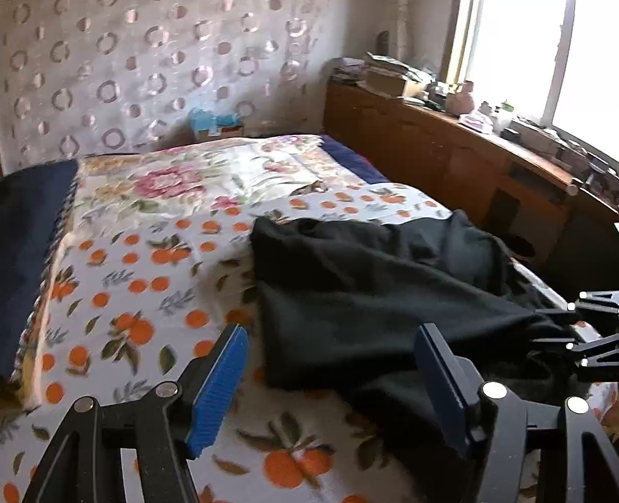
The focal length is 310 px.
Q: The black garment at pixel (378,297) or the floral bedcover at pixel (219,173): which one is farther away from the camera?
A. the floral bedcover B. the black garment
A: A
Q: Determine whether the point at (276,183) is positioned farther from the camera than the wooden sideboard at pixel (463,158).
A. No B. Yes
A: A
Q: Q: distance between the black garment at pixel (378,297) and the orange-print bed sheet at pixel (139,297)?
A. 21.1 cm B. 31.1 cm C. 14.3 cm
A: A
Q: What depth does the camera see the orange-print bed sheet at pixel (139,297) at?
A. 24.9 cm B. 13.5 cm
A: A
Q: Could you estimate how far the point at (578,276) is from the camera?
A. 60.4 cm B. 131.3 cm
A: A
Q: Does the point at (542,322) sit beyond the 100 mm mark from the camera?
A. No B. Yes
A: B
